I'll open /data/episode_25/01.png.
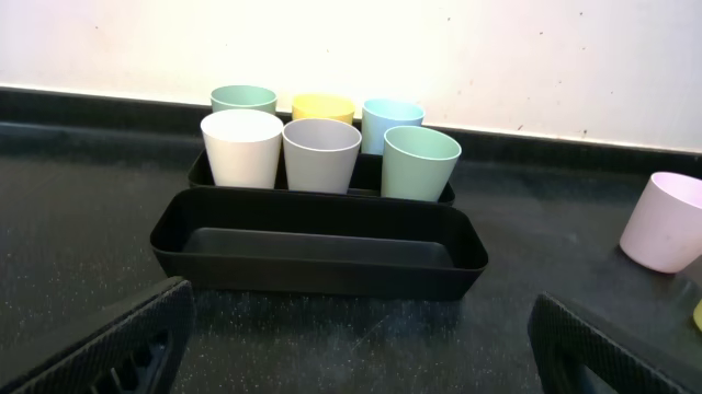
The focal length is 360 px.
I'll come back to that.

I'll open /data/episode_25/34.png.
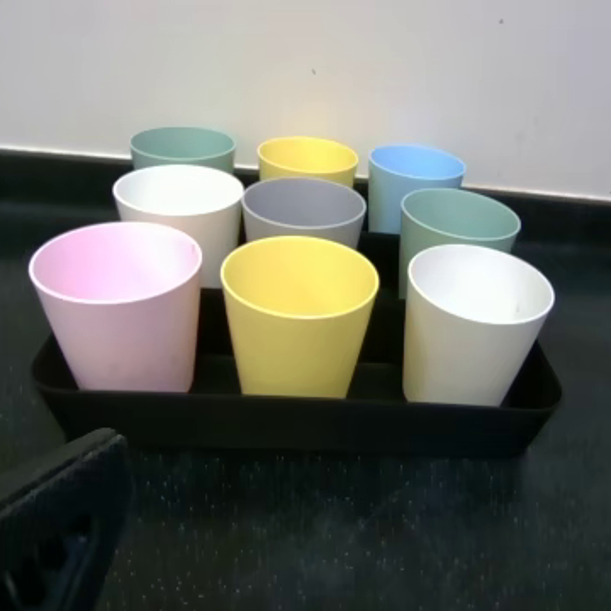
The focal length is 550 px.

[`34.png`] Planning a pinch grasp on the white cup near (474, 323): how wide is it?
about 62 mm
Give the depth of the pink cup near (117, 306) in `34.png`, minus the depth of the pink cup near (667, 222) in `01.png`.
-105 mm
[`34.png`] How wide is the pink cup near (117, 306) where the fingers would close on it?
about 67 mm
